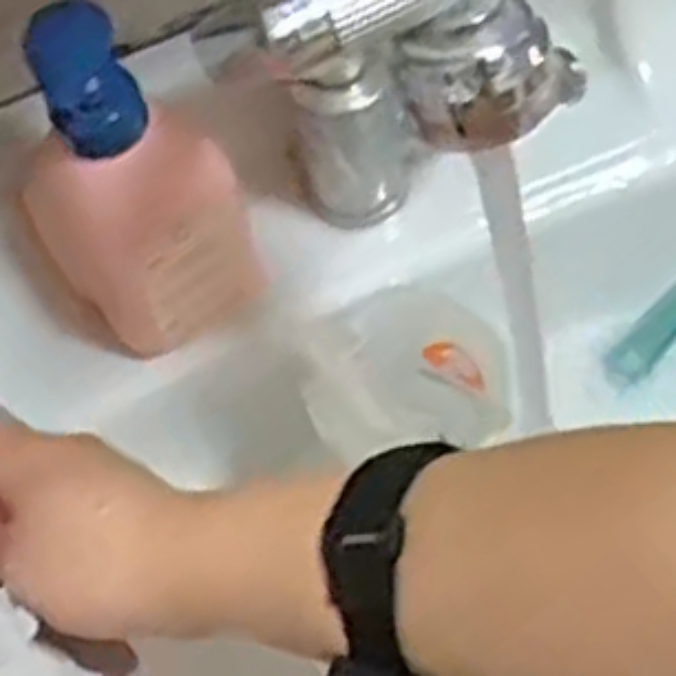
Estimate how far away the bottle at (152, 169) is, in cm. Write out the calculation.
Endpoints: (39, 11), (202, 338)
Physical size ≈ 15.0 cm
Size in pixels = √((202 - 39)² + (338 - 11)²) = 365 px
Focal length ≈ 1370 px
Depth = focal length × physical size / size in pixels = 1370 × 15.0 / 365 = 56.3 cm
